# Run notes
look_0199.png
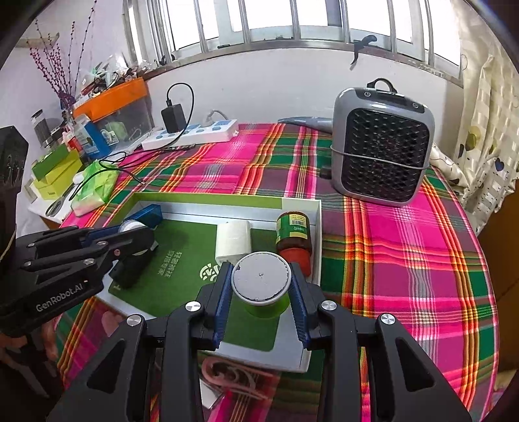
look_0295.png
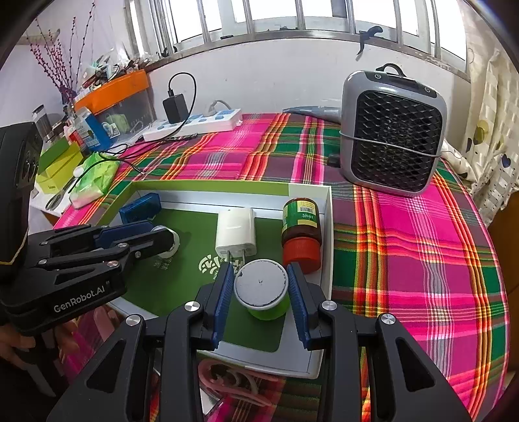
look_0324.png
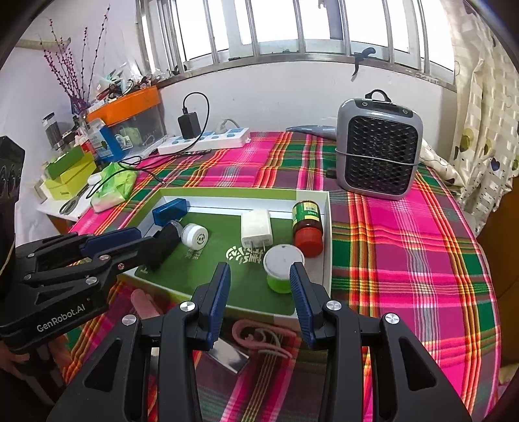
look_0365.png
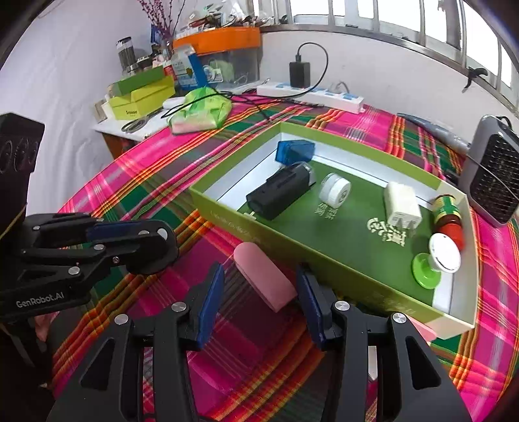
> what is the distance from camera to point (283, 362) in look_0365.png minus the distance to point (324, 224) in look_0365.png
-6.2 centimeters
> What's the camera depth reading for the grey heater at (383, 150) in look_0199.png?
16.5 centimeters
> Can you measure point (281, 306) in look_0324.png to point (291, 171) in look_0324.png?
21.6 centimeters
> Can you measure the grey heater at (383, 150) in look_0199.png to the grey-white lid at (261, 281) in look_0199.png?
17.3 centimeters
